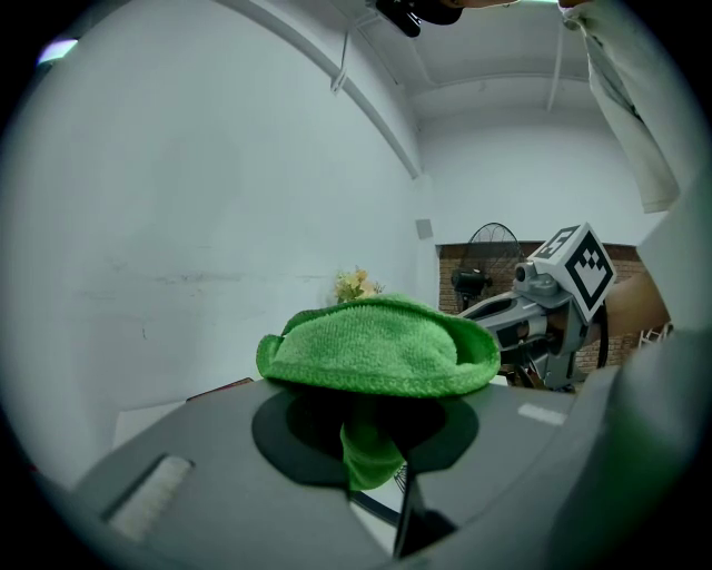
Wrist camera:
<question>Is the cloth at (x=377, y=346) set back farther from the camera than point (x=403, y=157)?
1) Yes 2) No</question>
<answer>2</answer>
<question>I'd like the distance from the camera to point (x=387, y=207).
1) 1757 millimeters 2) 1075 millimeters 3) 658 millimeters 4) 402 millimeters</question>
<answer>2</answer>
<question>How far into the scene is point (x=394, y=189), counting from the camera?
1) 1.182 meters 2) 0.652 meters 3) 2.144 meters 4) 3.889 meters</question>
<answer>1</answer>
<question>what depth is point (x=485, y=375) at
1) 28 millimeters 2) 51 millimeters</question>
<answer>2</answer>
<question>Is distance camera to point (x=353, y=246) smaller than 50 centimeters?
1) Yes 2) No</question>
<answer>2</answer>
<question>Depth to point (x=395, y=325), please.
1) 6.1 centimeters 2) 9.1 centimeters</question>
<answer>1</answer>
